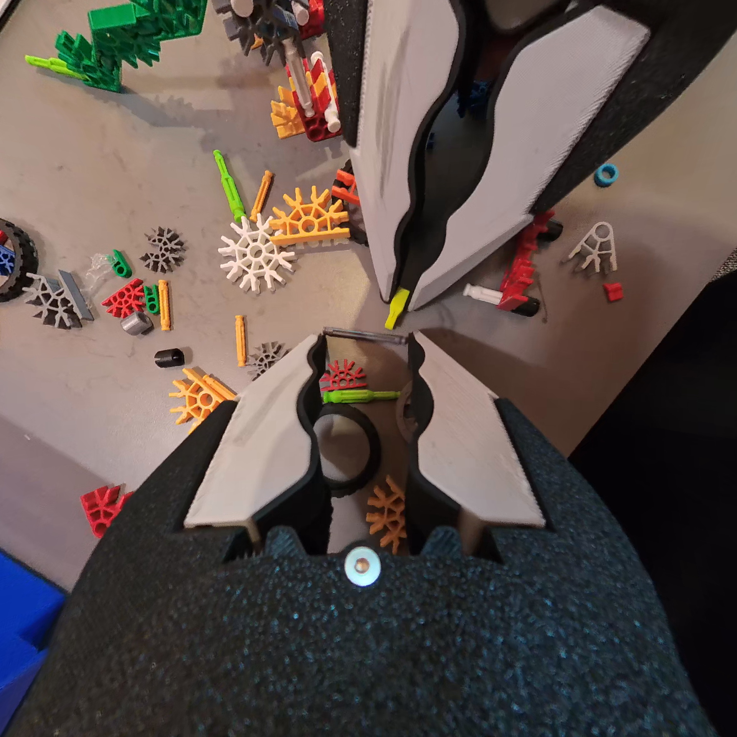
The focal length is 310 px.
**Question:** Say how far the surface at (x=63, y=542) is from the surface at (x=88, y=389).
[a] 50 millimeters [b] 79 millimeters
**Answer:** b

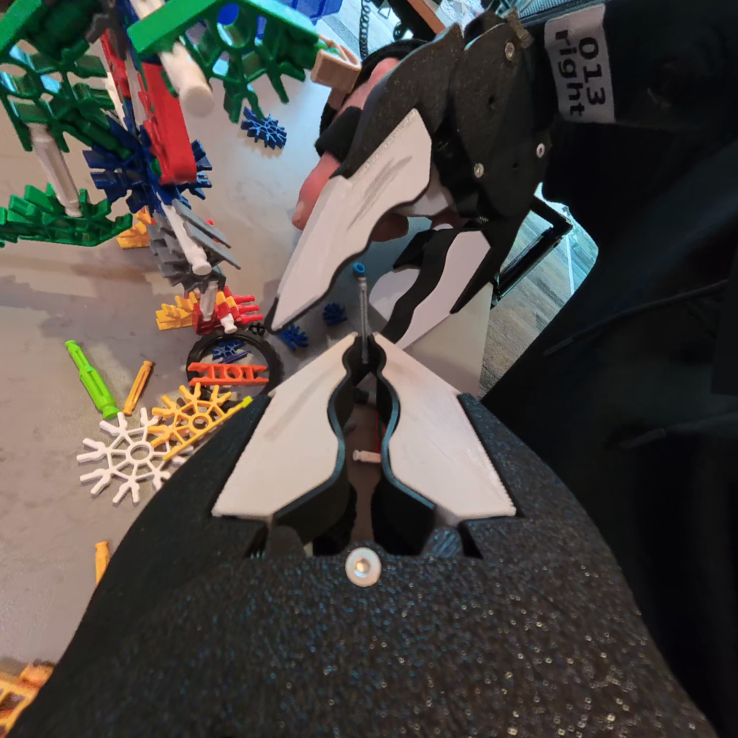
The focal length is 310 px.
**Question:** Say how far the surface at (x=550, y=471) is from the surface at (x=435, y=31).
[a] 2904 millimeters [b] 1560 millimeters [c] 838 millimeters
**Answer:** b

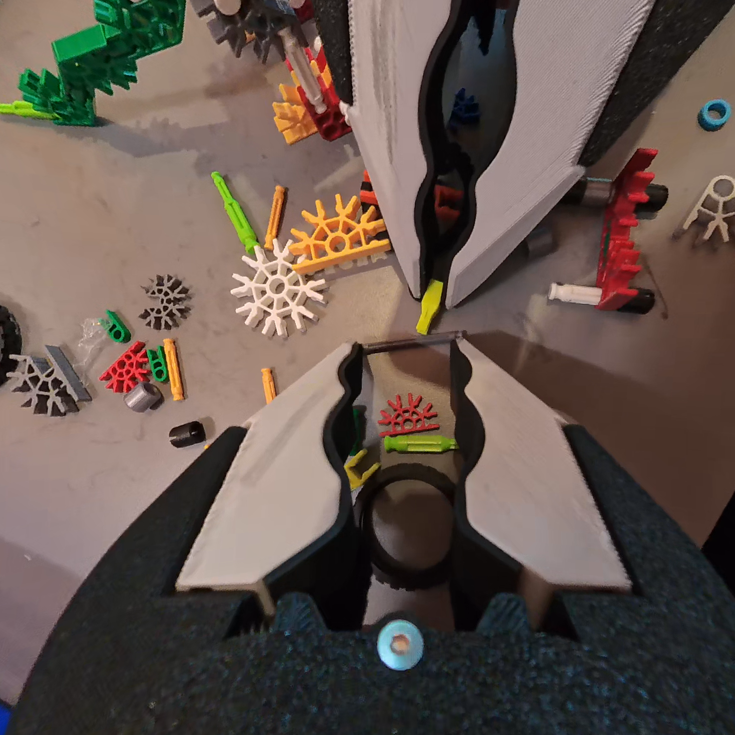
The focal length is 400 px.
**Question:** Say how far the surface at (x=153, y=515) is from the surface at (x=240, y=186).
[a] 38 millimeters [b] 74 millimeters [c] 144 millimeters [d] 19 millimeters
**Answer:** c

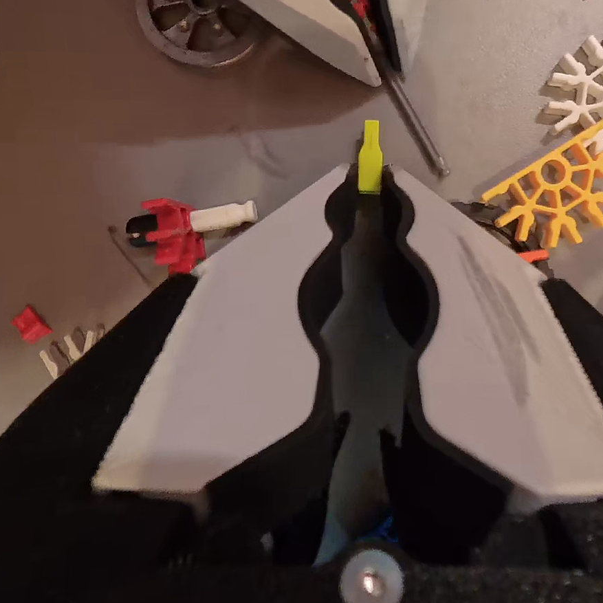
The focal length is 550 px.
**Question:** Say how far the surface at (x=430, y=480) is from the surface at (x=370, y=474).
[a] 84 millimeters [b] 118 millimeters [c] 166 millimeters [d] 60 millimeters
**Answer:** a

